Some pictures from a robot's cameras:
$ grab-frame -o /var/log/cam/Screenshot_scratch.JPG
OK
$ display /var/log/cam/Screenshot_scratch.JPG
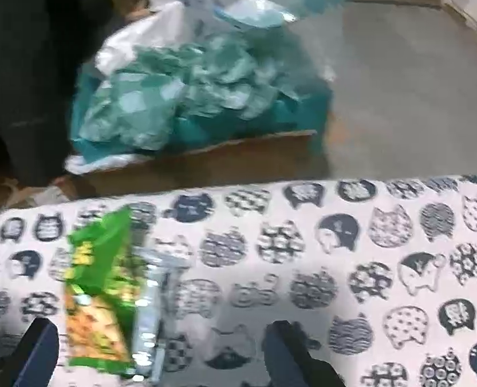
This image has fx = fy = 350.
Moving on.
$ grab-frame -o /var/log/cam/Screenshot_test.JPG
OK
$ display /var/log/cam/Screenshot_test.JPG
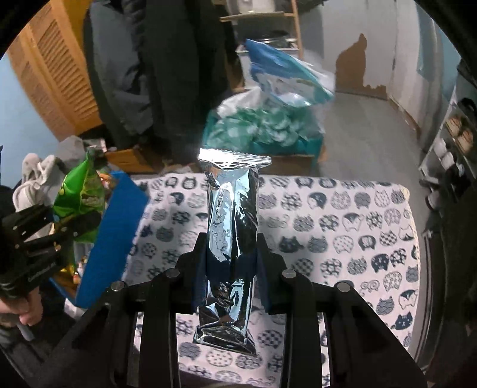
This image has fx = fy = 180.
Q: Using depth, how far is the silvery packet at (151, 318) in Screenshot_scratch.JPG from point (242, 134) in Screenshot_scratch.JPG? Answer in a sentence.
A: My estimate is 27.6 cm.
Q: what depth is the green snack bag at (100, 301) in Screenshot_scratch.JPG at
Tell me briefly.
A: Around 24.1 cm.
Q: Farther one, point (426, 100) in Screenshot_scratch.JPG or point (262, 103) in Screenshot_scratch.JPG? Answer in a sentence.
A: Point (426, 100) in Screenshot_scratch.JPG is deeper.
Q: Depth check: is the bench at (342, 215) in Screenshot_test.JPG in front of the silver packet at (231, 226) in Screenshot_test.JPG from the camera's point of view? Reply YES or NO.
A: NO
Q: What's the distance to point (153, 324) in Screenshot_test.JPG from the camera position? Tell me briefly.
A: Estimated at 4.7 cm.
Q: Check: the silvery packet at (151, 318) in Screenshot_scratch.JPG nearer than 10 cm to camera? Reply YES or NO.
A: NO
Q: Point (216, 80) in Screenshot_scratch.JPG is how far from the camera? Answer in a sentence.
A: The depth is 38.5 cm.
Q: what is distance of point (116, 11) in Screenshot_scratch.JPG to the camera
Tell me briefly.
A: Around 53.9 cm.
